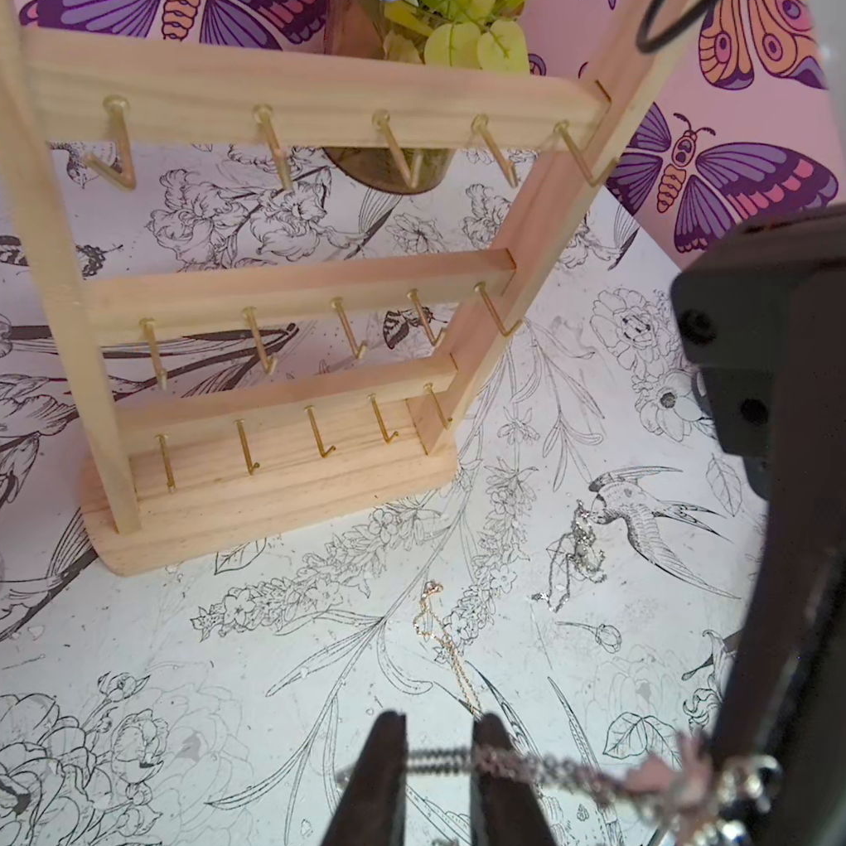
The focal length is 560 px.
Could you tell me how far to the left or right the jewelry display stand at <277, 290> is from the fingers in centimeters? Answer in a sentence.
Lining my fingers up with the jewelry display stand at <277, 290> takes a sideways move of 7.2 centimeters to the left.

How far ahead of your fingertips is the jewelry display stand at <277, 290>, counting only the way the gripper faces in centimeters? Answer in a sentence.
Ignoring sideways offset, the jewelry display stand at <277, 290> is ahead of the fingertips along the tool axis by 18.0 centimeters.

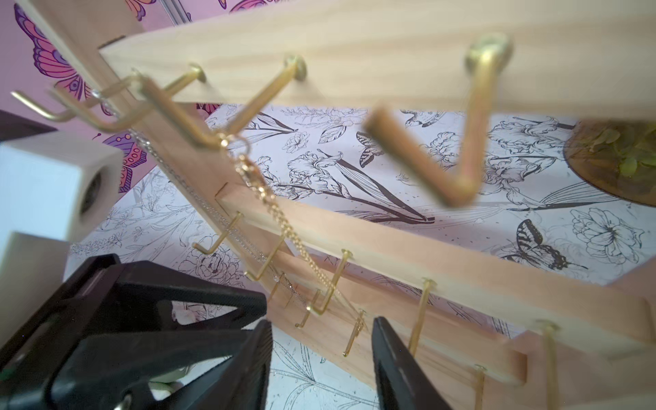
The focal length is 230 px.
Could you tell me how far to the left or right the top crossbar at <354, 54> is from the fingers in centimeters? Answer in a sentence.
Lining my fingers up with the top crossbar at <354, 54> takes a sideways move of 0.8 centimeters to the right.

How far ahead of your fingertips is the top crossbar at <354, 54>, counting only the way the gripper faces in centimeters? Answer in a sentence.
Ignoring sideways offset, the top crossbar at <354, 54> is ahead of the fingertips along the tool axis by 0.8 centimeters.

